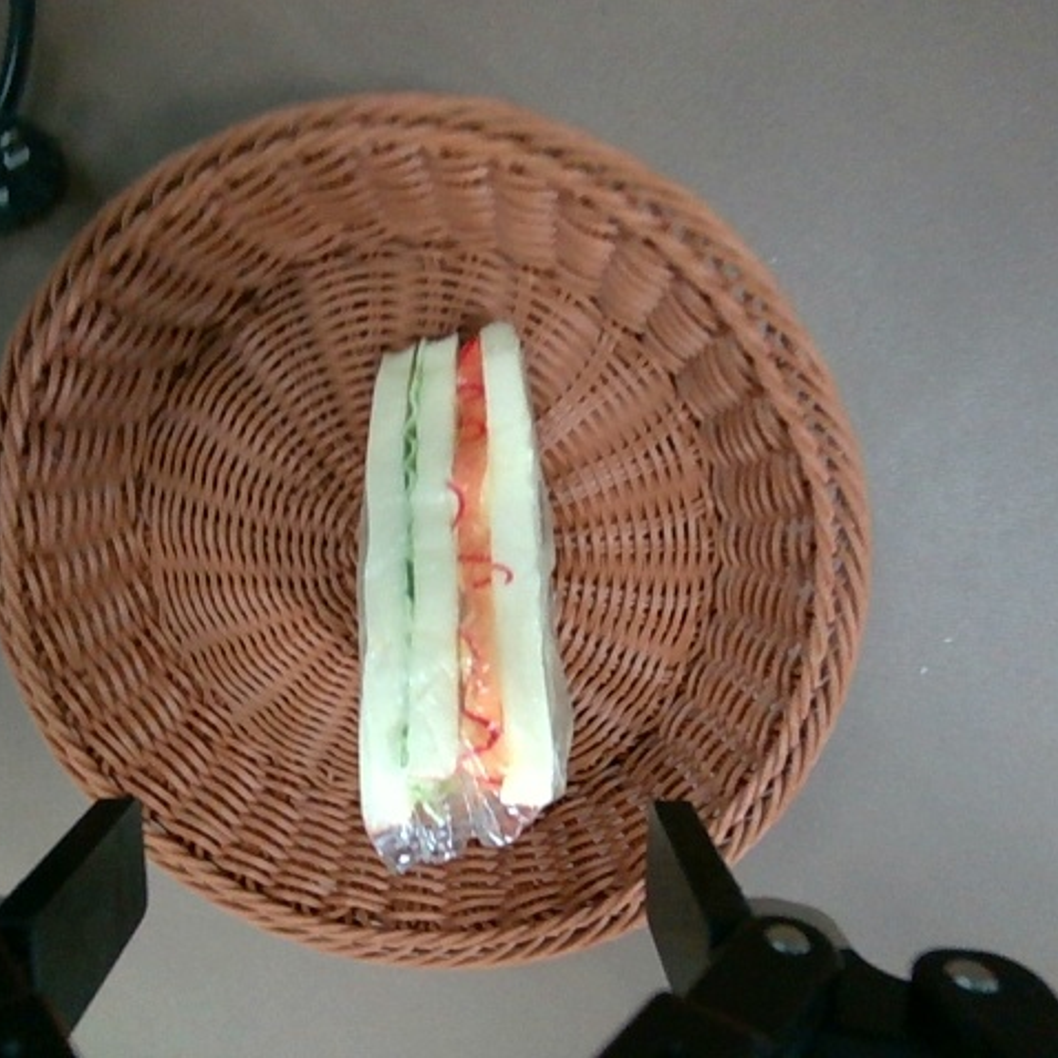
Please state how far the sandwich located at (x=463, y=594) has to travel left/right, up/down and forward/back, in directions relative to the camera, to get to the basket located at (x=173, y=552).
11.3 cm to the left, 1.1 cm up, 8.5 cm forward.
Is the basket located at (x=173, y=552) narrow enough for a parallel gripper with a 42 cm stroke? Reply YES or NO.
YES.
